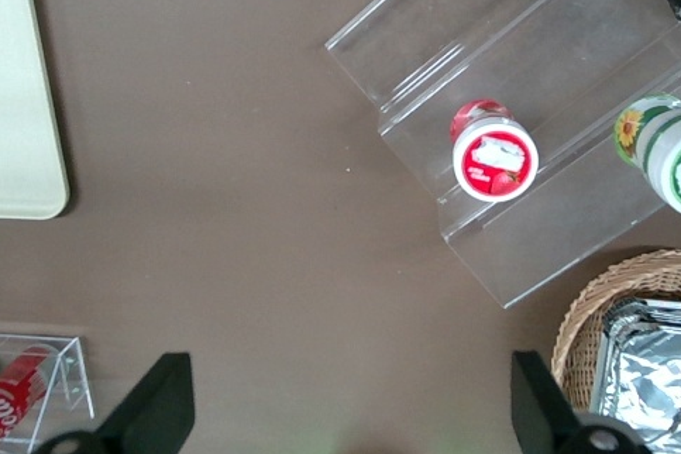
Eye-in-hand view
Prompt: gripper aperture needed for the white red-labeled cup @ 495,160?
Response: roughly 0.053m

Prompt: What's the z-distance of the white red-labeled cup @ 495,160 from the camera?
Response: roughly 0.350m

